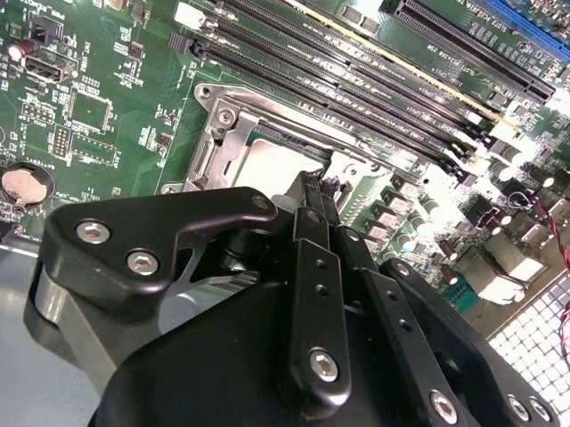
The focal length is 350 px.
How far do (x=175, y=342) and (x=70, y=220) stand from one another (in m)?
0.034

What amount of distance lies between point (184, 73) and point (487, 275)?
19.8 centimetres

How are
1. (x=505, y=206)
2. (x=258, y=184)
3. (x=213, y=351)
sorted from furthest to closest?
1. (x=505, y=206)
2. (x=258, y=184)
3. (x=213, y=351)

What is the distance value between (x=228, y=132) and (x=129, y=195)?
6.6 cm

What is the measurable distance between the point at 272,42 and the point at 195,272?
0.336 ft

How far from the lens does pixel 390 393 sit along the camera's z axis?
73 mm

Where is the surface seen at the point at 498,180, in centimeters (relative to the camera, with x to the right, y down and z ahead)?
(12.2, -1.7, 19.8)

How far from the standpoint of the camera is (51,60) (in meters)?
0.141

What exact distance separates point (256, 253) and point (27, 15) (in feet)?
0.436

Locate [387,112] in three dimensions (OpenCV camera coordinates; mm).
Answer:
(50, -47, 168)

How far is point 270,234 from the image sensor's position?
115 millimetres

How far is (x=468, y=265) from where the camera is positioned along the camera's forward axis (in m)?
0.222

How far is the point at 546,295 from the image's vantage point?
198mm

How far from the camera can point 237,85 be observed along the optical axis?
159mm

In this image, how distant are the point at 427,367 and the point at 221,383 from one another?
44mm

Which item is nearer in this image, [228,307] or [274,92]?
[228,307]

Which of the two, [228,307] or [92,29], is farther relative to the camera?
[92,29]

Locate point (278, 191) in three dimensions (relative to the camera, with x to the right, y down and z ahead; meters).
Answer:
(-0.003, -0.010, 0.182)

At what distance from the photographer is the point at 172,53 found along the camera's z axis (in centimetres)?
15.0

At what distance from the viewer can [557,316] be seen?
189mm

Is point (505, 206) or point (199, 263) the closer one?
point (199, 263)

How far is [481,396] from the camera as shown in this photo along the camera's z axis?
0.084 metres

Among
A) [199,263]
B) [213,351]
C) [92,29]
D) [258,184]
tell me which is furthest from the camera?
[258,184]
